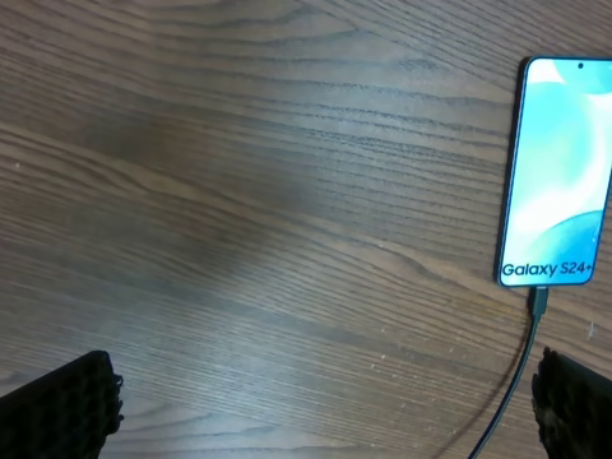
The phone located at <565, 172> is at a depth of 27.9 cm.
Seen from the camera, point <202, 203> lies at a depth of 26.8 cm.
Of point <45, 110> and point <316, 307>, the one farther from the camera is point <316, 307>.
The distance between the camera and point <140, 218> comes out to 26.6 cm.
The estimated depth of point <417, 251> from the camera is 29.1 cm.
The straight-line distance between point <417, 251> and the phone located at <565, 172> is 11.5 cm.
